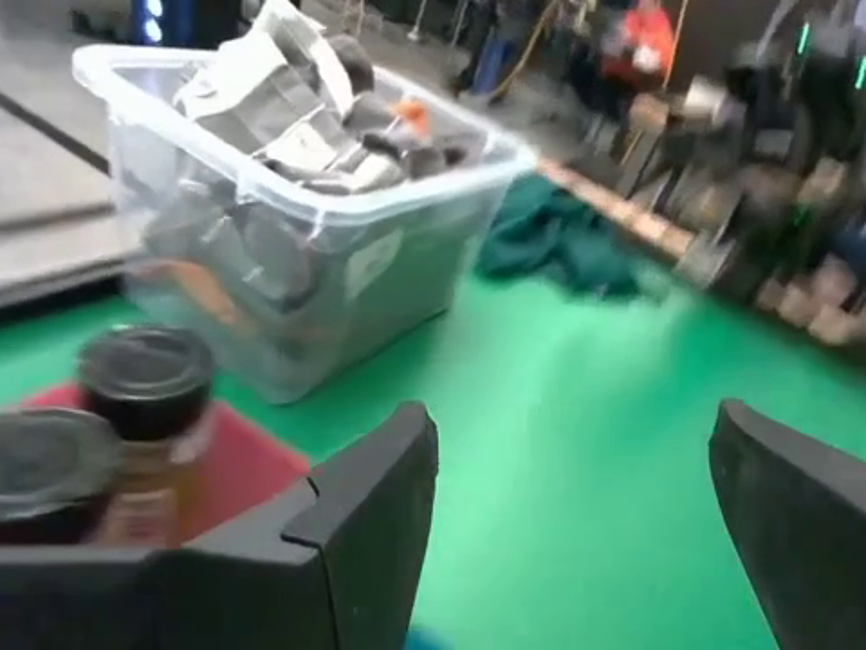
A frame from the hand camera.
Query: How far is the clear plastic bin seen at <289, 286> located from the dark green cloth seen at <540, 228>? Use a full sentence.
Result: The distance separating the clear plastic bin seen at <289, 286> and the dark green cloth seen at <540, 228> is roughly 0.396 metres.
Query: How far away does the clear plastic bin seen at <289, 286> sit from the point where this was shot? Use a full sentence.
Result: The distance between the lens and the clear plastic bin seen at <289, 286> is 0.305 metres.
